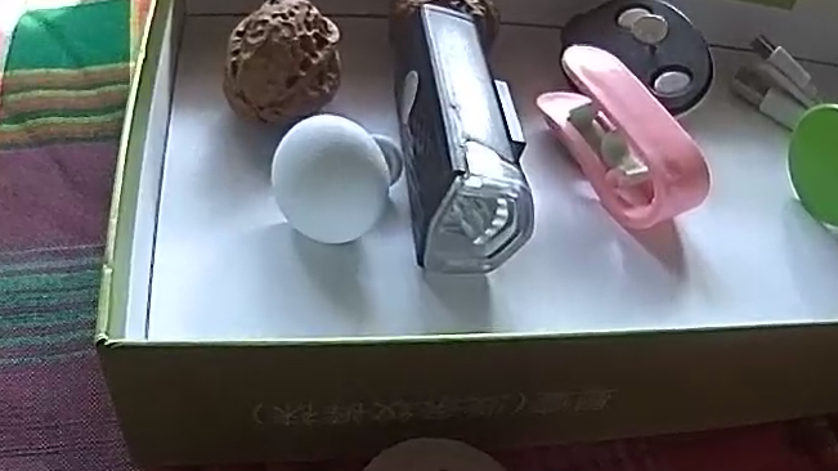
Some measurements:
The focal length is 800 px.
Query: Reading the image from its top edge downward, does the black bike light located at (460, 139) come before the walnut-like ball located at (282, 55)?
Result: No
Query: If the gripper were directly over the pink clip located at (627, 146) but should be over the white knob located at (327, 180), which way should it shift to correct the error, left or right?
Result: Left
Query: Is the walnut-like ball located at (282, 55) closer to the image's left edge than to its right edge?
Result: Yes
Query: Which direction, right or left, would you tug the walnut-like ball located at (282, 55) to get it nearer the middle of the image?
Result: Right
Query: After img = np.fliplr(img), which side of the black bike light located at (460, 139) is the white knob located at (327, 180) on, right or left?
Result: Right
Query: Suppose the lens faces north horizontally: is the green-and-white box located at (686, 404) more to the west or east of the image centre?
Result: East
